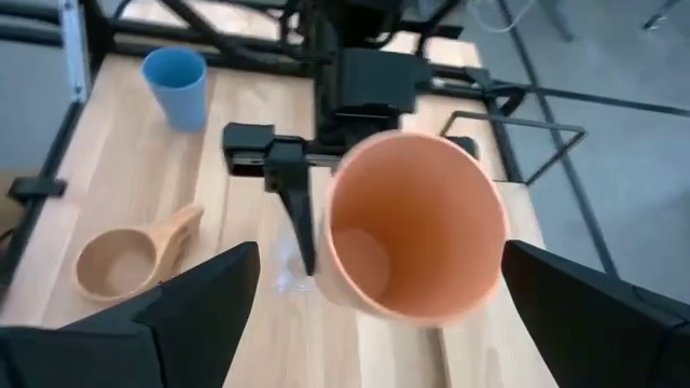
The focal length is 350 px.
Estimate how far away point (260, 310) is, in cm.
45.0
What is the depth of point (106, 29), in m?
0.564
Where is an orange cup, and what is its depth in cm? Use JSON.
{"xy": [413, 237], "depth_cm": 20.9}
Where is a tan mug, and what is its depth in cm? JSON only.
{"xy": [127, 258], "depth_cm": 43.9}
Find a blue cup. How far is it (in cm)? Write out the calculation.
Pixel: (174, 68)
Edge pixels: (174, 47), (174, 127)
Span in the image = 127 - 47 = 80 px
Physical span ≈ 11.6 cm
Distance from the camera = focal length · physical span / span in the image = 350 · 11.6 / 80 = 50.8 cm
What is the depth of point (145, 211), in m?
0.478
